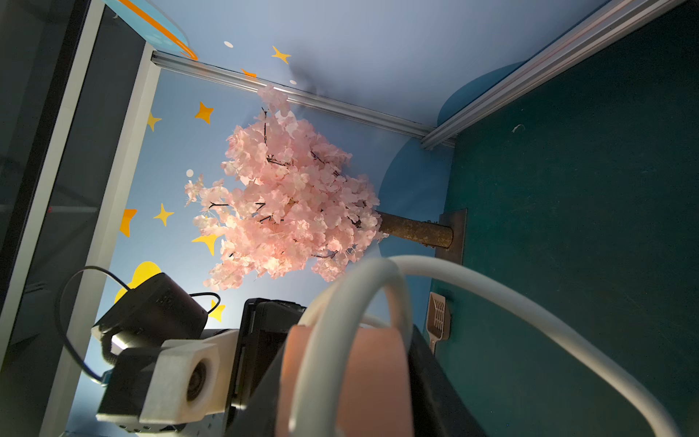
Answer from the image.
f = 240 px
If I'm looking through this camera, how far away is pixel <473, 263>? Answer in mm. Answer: I'd say 562 mm.
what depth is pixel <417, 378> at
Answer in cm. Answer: About 7 cm from the camera.
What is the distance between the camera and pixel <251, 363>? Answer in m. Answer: Its depth is about 0.19 m.
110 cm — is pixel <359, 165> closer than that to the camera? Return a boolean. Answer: True
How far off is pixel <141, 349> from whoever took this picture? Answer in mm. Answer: It's roughly 143 mm from the lens.
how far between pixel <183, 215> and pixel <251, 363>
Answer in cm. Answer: Approximately 71 cm.
